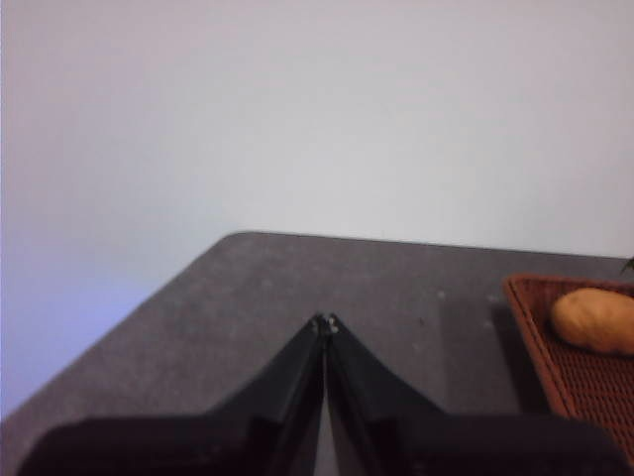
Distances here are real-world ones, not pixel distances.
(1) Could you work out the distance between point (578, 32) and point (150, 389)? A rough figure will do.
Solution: 72 centimetres.
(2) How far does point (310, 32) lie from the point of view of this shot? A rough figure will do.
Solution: 70 centimetres.
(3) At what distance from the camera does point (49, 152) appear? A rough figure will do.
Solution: 80 centimetres.
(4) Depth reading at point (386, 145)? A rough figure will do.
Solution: 74 centimetres.
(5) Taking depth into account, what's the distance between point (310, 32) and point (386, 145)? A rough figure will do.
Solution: 21 centimetres.
